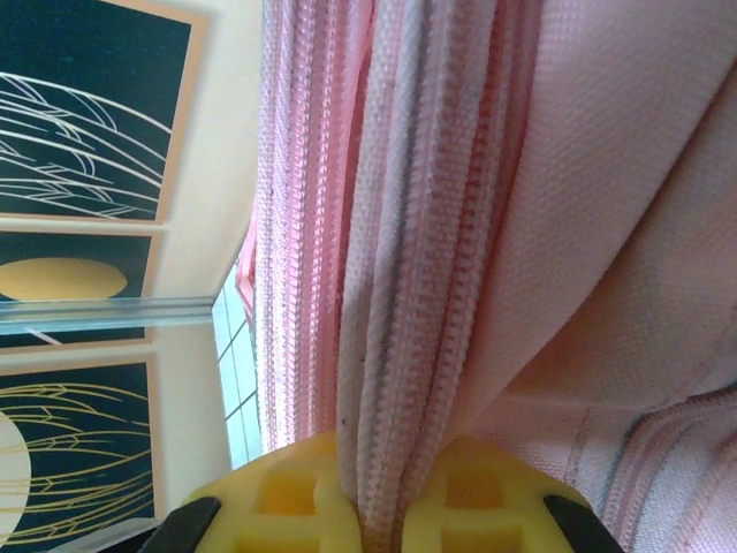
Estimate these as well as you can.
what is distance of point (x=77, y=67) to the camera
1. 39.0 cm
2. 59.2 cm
1.
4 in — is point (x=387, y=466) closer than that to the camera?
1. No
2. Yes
2.
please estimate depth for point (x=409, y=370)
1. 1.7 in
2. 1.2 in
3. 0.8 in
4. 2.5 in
4.
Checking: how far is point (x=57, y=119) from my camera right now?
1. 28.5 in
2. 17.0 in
2.
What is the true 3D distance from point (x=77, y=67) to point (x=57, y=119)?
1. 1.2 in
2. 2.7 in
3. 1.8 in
2.
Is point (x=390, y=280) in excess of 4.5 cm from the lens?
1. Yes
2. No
1.
